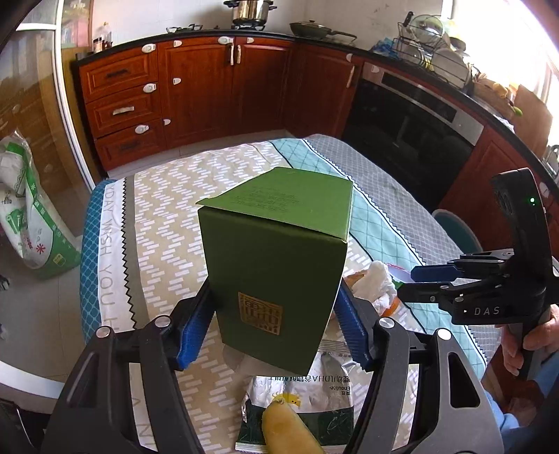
What depth does the camera see the foil snack bag at <314, 384> at? (Unit: centimetres)
16.1
Depth of the spot at pixel <186, 56> from the viewer? (Unit: centimetres)
75.7
Which has the larger distance to the camera, the green food box at <280, 265> or the spot at pixel <212, 299>?
spot at pixel <212, 299>
What's the distance from my viewpoint to the spot at pixel <316, 409>? (Unit: centimetres)
14.3
Work out how far the spot at pixel <137, 272> is from the camera's viewpoint. (Unit: centimetres)
21.1
